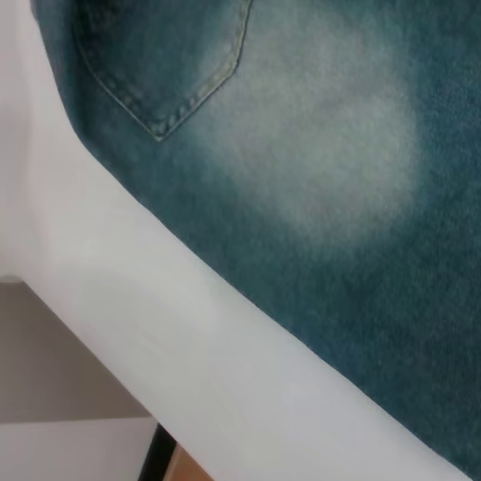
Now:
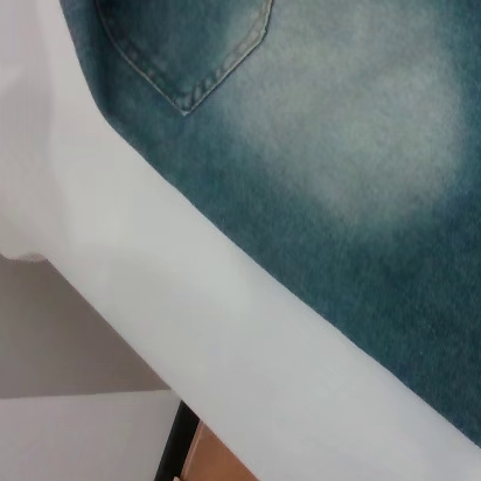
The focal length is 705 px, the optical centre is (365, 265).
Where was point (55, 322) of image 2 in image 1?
[29, 350]
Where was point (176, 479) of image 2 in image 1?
out of view
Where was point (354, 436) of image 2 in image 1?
[317, 444]
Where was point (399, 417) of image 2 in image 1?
[360, 425]
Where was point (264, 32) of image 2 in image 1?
[236, 63]
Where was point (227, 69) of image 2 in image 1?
[200, 98]
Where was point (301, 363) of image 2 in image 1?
[268, 376]
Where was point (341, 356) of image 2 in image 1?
[305, 368]
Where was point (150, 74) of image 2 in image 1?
[126, 102]
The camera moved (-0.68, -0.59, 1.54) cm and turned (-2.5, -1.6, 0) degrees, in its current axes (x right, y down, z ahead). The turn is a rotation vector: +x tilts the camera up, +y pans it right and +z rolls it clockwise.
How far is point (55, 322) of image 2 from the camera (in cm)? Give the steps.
Match in image 1: (29, 350)
Lens distortion: small
With the camera's turn undone = (29, 350) rotated by (2.5, 1.6, 0) degrees = (54, 318)
Parallax in y = 318 − 322 = -4 px, too small to triangulate
Depth ≈ 130.5 cm
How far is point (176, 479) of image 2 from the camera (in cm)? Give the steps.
Match in image 1: out of view, so can't triangulate
Depth ≈ 144.7 cm
